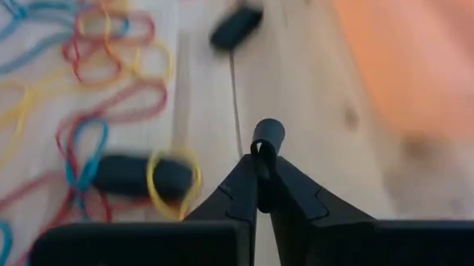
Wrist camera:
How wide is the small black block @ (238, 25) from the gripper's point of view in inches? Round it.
1 inch.
